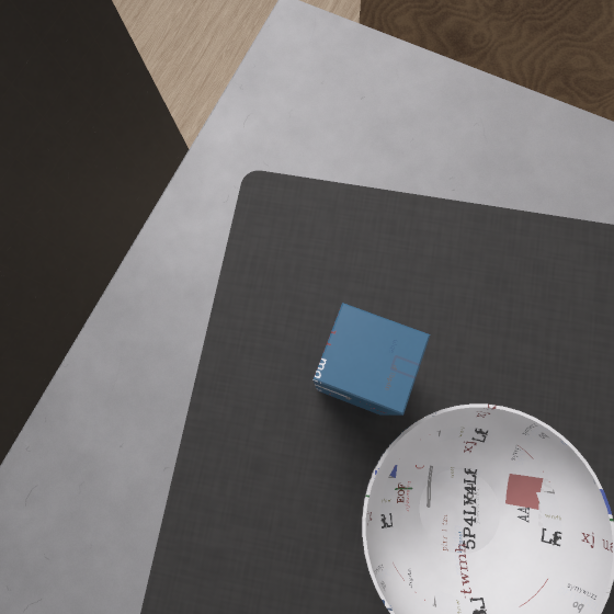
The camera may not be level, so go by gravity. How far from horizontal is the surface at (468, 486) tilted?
About 0°.
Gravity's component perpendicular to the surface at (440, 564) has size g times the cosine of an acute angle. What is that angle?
About 36°.
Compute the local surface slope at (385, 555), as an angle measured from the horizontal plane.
About 56°.
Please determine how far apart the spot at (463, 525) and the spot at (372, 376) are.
About 144 mm.
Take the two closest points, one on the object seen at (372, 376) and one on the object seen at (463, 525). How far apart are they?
About 11 mm.
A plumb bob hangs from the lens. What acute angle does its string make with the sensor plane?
About 77°.
